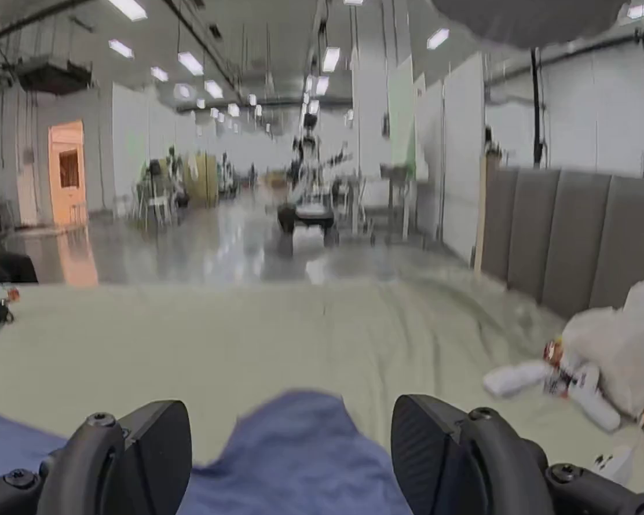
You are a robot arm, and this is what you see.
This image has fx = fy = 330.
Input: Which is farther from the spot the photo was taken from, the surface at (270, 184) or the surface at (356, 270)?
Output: surface at (270, 184)
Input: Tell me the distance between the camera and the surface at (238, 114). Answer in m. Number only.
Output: 6.64
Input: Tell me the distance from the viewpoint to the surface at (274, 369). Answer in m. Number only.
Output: 0.54
